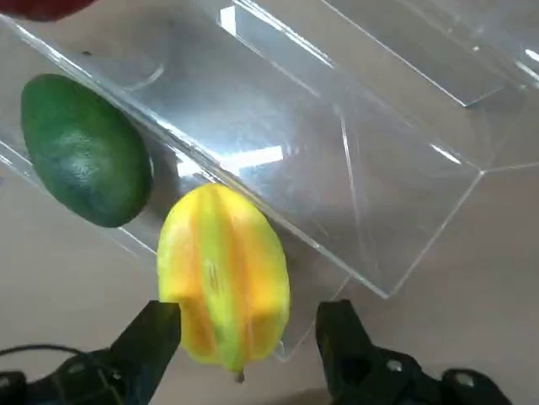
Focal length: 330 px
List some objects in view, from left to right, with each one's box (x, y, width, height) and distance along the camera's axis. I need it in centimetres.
- clear plastic container: [3, 0, 528, 357]; 24.6 cm
- green avocado: [21, 74, 131, 154]; 16.2 cm
- yellow star fruit: [157, 184, 133, 191]; 15.8 cm

